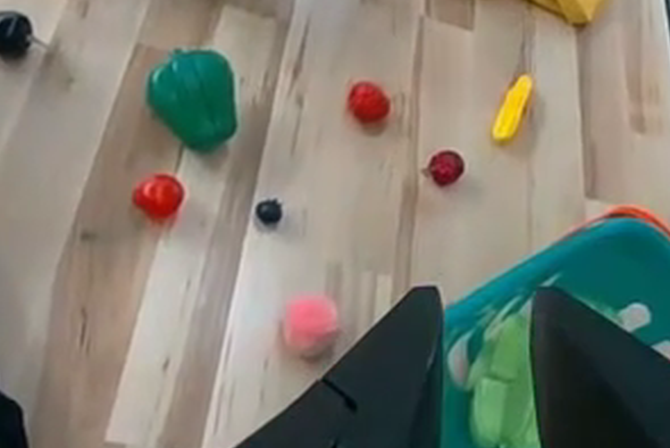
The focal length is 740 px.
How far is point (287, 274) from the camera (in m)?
0.41
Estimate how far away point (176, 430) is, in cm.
35.6
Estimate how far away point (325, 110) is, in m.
0.47
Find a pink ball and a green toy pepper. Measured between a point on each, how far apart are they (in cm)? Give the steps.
Pink ball: pixel (307, 324), depth ≈ 38.0 cm
Green toy pepper: pixel (191, 80), depth ≈ 40.0 cm
Offset in the image plane ≈ 14.5 cm
Depth offset = 40.0 − 38.0 = 2.0 cm
Straight-line distance = √(offset in the image plane² + depth offset²) = √(14.5² + 2.0²) = 14.6 cm
